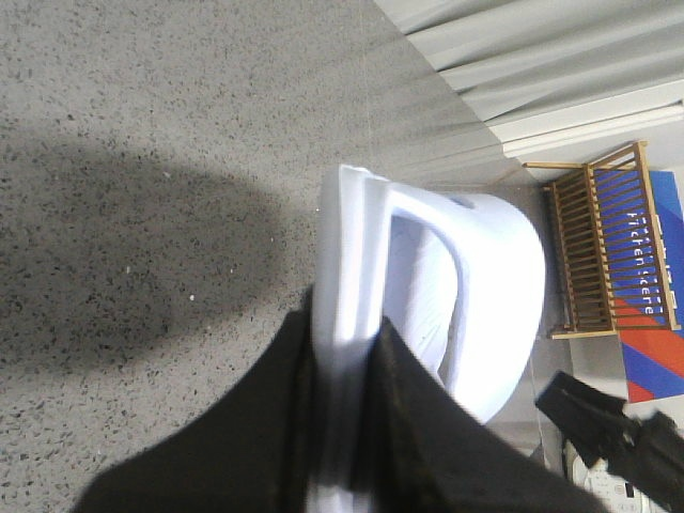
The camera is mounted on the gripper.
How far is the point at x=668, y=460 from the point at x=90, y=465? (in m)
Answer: I get 0.447 metres.
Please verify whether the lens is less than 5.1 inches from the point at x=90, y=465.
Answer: No
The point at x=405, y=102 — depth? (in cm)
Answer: The depth is 69.4 centimetres.
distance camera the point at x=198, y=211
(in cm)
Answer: 32.5 centimetres or so.
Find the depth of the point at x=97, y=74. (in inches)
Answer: The depth is 11.0 inches.
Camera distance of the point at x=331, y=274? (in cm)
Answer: The depth is 10.3 centimetres.
